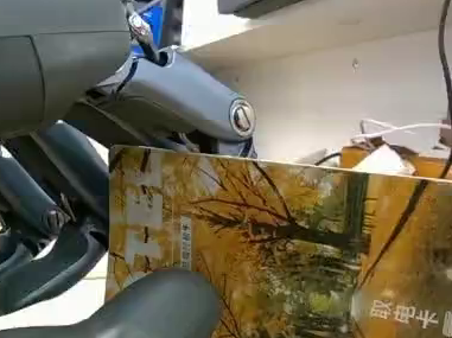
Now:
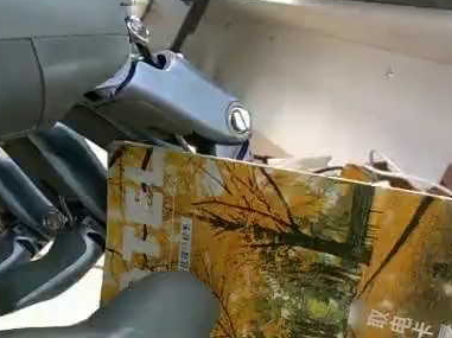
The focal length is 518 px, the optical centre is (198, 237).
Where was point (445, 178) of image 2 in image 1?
[441, 133]
